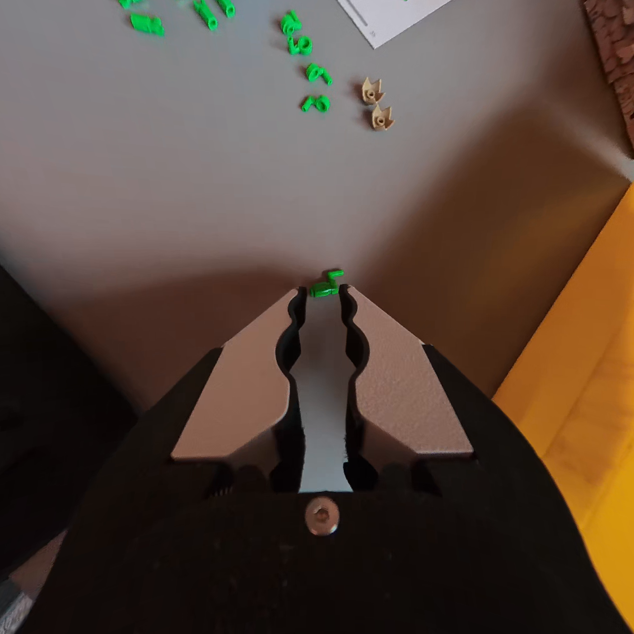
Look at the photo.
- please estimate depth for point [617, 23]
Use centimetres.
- About 19.7 centimetres from the camera.
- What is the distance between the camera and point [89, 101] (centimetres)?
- The depth is 15.0 centimetres.
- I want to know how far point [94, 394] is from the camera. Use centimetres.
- About 13.4 centimetres.
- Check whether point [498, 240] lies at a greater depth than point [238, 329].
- Yes.
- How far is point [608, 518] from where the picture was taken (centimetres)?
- It's about 9.1 centimetres away.
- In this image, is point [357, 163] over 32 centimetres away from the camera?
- No.
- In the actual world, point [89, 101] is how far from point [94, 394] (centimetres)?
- I'd say 14.6 centimetres.
